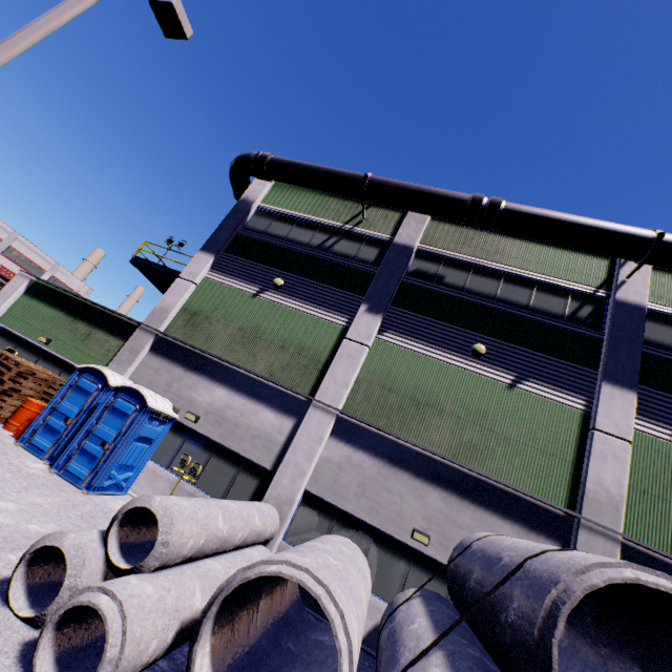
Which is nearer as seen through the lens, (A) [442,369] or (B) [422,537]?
(B) [422,537]

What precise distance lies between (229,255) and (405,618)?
13.9 metres

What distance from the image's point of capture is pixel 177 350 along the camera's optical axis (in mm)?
13094

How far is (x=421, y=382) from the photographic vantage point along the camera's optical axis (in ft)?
36.9

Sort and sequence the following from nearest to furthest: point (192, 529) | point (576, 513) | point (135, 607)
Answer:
point (135, 607) → point (192, 529) → point (576, 513)

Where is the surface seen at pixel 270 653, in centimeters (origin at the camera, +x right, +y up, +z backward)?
(-115, -557, -589)

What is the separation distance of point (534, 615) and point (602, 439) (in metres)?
8.17

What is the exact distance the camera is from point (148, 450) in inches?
418

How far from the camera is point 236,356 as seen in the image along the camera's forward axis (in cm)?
1262

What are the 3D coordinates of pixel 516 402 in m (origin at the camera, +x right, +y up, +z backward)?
(5.65, -2.09, -10.55)

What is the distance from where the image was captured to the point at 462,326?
11984mm

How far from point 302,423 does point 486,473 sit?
5.68 metres

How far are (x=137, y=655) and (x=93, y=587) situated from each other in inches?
35.0

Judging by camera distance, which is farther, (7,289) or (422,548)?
(7,289)

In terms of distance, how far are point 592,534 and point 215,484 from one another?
1063 cm

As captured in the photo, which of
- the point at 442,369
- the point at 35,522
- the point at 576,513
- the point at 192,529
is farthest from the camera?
the point at 442,369

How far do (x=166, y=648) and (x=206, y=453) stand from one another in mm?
7205

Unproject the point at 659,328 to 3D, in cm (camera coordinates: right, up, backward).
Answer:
(1076, 26, -1116)

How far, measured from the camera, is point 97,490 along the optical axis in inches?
365

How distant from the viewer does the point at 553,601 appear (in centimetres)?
348

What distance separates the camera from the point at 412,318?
12.4 metres

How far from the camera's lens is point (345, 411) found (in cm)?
1112

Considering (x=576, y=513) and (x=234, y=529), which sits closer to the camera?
(x=234, y=529)
